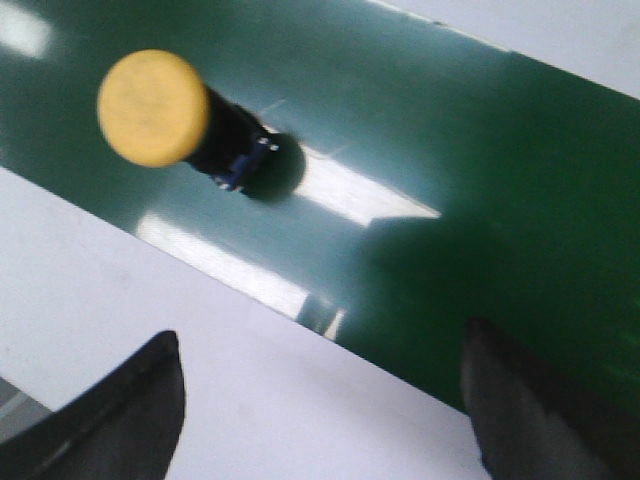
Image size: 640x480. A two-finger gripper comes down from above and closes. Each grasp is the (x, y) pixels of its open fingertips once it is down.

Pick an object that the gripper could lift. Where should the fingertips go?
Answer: [[163, 199], [222, 49]]

